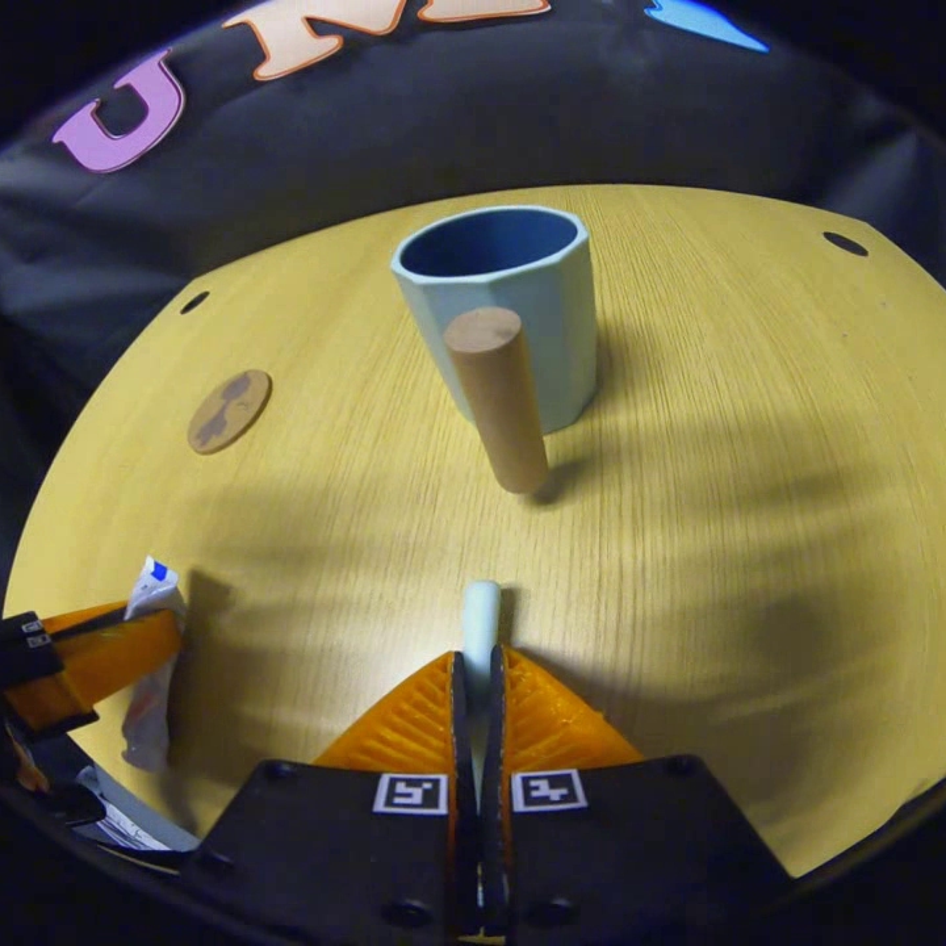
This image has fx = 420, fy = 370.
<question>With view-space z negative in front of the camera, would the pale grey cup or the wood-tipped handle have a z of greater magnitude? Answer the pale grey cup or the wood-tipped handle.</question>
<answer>the pale grey cup</answer>
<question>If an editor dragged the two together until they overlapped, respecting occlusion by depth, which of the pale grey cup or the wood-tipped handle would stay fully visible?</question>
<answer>the wood-tipped handle</answer>
